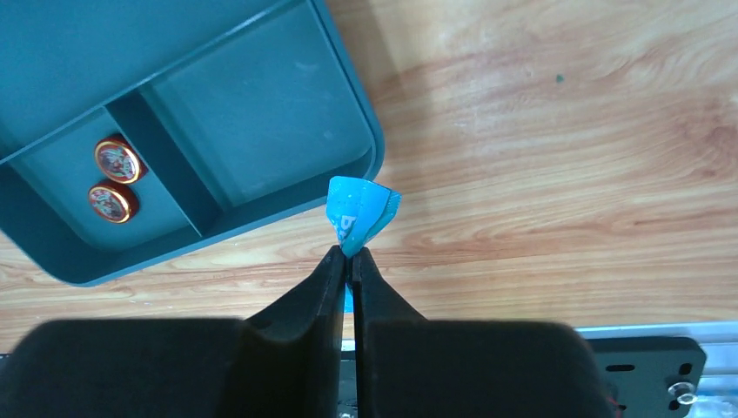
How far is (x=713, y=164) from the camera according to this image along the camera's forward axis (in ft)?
0.550

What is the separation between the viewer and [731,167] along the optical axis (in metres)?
0.168

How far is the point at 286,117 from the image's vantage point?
180mm

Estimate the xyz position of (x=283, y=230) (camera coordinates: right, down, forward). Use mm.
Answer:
(-47, 13, 215)

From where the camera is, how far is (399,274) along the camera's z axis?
222 mm

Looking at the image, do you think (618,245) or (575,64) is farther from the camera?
(618,245)

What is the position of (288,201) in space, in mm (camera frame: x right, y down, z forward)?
(-38, -3, 184)

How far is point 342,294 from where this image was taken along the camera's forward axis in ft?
0.338

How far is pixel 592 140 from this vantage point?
0.169m

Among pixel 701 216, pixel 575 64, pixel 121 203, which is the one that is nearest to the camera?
pixel 575 64

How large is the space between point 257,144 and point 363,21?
3.06 inches

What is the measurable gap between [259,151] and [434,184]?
0.090 m

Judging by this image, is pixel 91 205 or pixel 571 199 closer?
pixel 571 199

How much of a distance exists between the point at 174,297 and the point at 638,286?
0.941 feet

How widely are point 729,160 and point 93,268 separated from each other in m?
0.337

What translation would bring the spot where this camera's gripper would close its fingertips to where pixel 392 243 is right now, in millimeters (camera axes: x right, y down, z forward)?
(21, 1, 62)

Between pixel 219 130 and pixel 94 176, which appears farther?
pixel 94 176

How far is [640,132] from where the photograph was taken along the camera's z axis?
16.5 cm

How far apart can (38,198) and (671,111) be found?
0.334 m

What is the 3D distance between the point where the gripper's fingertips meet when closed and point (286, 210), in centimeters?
4.7

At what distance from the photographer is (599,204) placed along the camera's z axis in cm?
18.4

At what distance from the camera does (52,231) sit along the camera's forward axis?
0.229 meters

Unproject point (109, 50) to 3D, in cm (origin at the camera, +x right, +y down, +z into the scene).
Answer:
(-12.0, -7.3, 17.3)

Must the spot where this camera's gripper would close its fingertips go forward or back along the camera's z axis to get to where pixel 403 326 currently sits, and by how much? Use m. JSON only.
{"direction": "back", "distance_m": 0.116}

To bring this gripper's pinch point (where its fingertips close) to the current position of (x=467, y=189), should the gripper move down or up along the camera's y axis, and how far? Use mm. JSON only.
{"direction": "up", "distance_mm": 28}

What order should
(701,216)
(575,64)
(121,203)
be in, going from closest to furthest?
(575,64), (701,216), (121,203)

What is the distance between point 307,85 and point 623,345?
0.782 ft
